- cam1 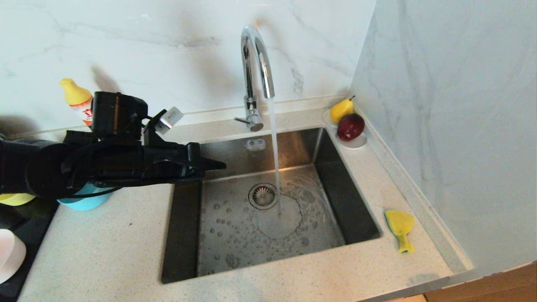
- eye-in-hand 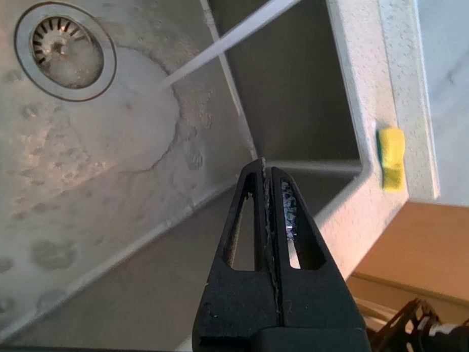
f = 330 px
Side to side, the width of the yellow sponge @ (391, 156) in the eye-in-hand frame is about 3.9 centimeters.
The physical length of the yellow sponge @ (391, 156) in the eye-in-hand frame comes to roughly 10.0 centimeters.
